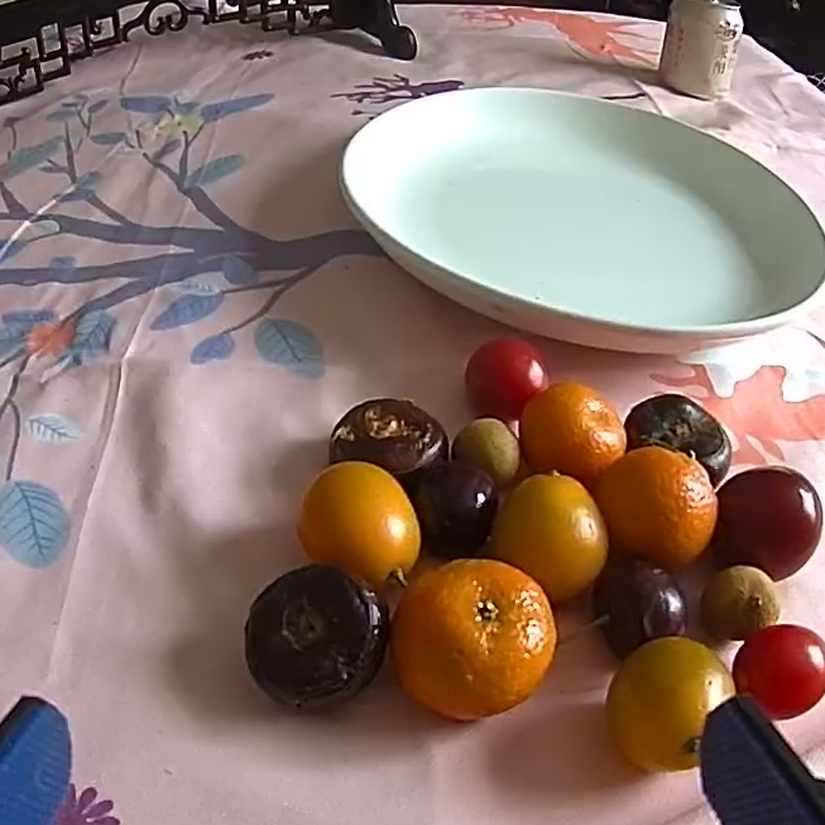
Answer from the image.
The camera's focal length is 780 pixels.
Q: How wide must the gripper open to fit around the dark purple round fruit near (315, 627) in centimetres?
A: 3.9 cm.
Q: Can you estimate how far the dark purple round fruit near (315, 627) is from the white plate near (567, 216) in centimetres?
A: 28.1 cm.
Q: Which is farther from the spot the photo was taken from, the white plate near (567, 216) or the dark purple round fruit near (315, 627)?
A: The white plate.
